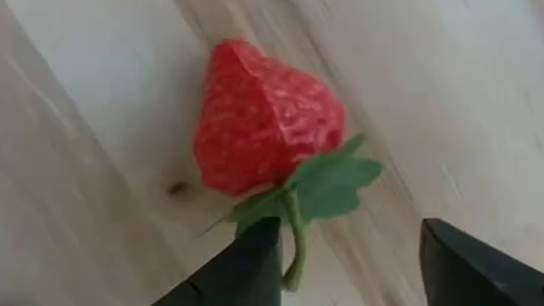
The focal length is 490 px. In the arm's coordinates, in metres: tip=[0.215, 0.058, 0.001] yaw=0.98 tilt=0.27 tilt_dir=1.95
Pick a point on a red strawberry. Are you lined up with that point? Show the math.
Red strawberry: at (272, 110)
Spot straight below the gripper: (347, 221)
Error right in the picture ~ -0.020 m
Error up in the picture ~ 0.029 m
Picture right, in the arm's axes = (cos(yaw), sin(yaw)) = (cos(0.98), sin(0.98)) = (0.557, 0.830)
Picture up, in the arm's axes = (-sin(yaw), cos(yaw)) = (-0.830, 0.557)
Move = error right * picture right + error up * picture up = -0.020 * (0.557, 0.830) + 0.029 * (-0.830, 0.557) = (-0.035, 0.000) m
Goal = tip + move = (0.215, 0.058) + (-0.035, 0.000) = (0.180, 0.058) m
Length of the move = sqrt((-0.035)**2 + 0.000**2) = 0.035 m
Lined up (within 0.02 m)? 0.035 >= 0.02, so no
